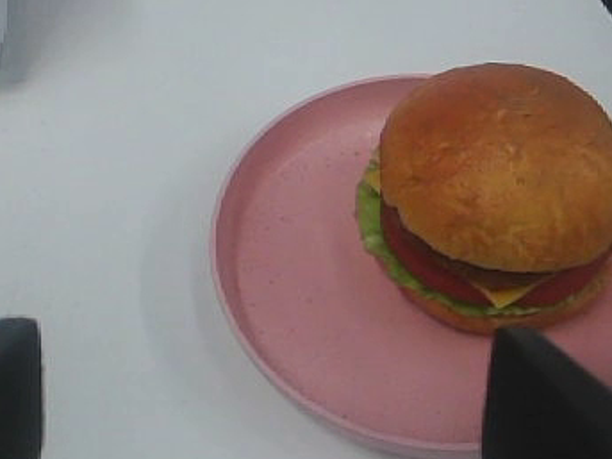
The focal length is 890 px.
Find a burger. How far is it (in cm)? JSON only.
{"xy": [496, 184], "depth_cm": 34.3}
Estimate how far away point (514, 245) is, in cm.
34.5
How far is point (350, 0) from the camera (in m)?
0.564
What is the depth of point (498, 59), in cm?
52.0
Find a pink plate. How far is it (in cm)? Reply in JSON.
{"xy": [327, 327], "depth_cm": 39.9}
